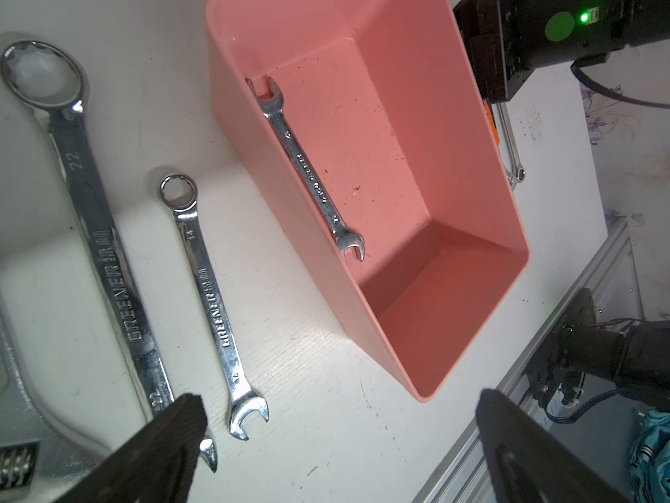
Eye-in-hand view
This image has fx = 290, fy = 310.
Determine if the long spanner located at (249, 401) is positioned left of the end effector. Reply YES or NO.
YES
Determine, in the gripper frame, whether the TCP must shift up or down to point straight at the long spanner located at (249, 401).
down
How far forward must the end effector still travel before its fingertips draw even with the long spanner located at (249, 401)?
0.073 meters
